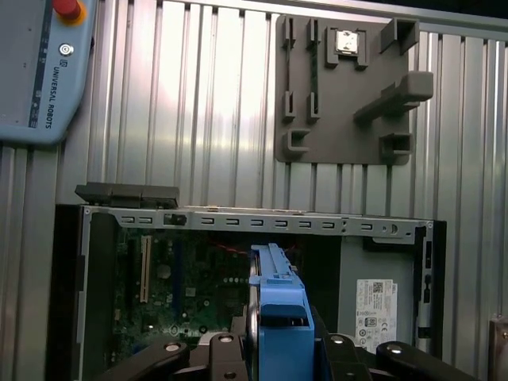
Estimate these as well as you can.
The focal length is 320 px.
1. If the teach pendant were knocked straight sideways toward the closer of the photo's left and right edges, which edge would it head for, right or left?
left
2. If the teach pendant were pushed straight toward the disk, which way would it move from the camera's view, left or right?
right
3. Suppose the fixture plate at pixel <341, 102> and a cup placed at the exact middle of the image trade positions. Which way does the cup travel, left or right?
right
